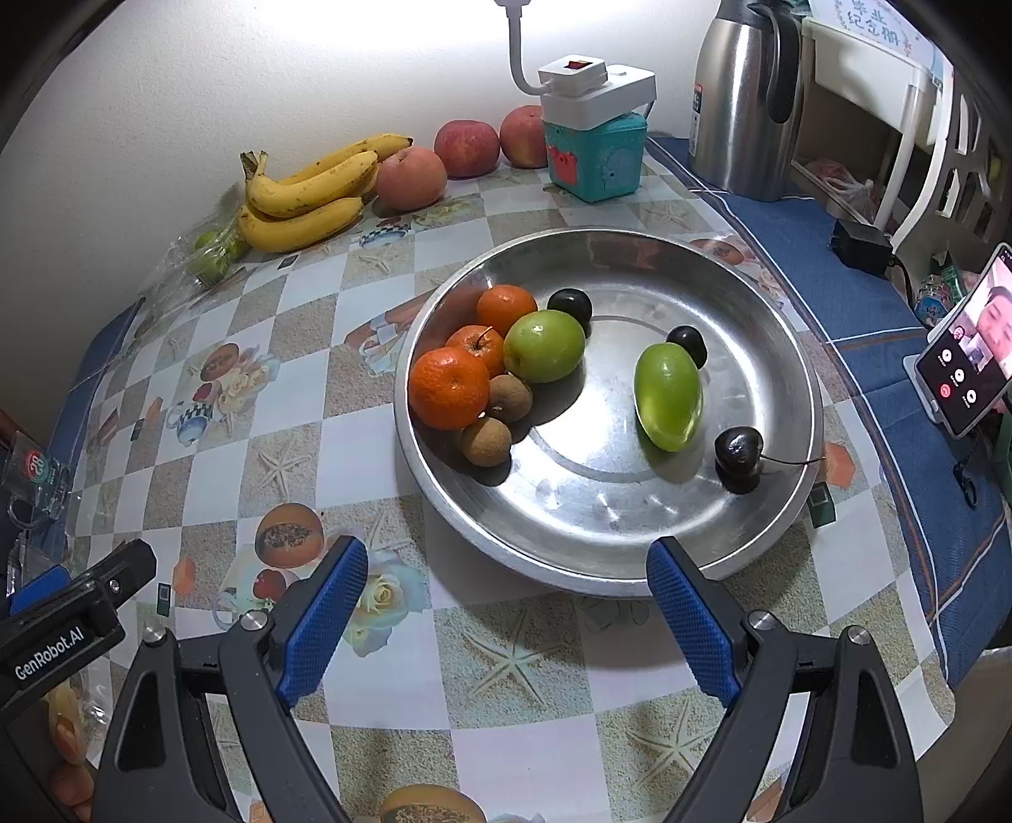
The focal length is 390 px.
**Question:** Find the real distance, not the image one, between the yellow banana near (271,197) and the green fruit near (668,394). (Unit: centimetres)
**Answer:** 42.8

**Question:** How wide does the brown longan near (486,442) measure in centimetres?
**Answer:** 2.5

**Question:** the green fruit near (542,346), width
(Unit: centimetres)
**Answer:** 4.3

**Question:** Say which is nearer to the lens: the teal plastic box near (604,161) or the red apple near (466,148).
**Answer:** teal plastic box

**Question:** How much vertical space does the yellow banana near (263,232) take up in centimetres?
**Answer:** 5.3

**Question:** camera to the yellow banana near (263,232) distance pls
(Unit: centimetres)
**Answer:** 32.9

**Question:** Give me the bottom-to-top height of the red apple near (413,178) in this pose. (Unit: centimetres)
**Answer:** 5.8

